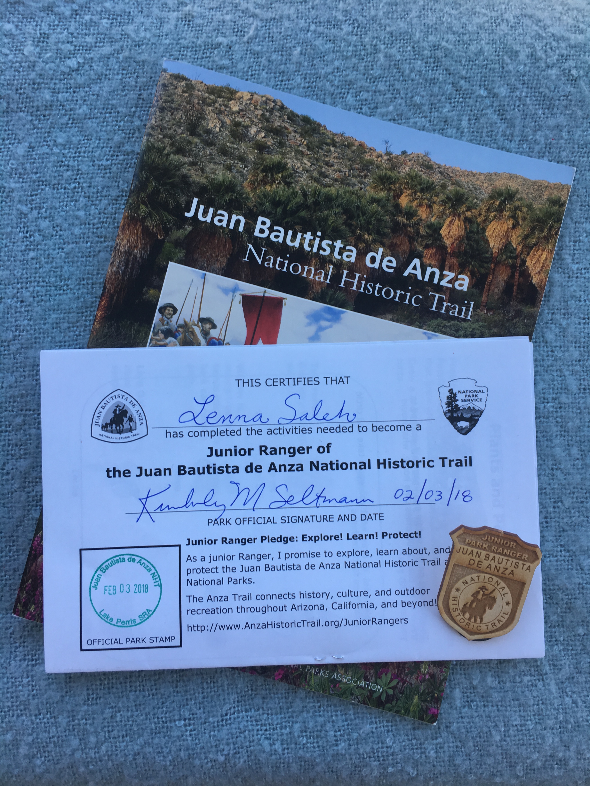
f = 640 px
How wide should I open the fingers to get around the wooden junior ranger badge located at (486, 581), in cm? 3.7 cm
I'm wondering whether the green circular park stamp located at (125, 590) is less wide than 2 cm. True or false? False
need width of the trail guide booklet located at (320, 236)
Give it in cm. 20.4 cm
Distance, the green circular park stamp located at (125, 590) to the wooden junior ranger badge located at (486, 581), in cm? 15.7 cm
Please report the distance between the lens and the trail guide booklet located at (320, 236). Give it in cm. 28.8 cm
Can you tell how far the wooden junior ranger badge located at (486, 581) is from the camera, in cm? 27.7 cm
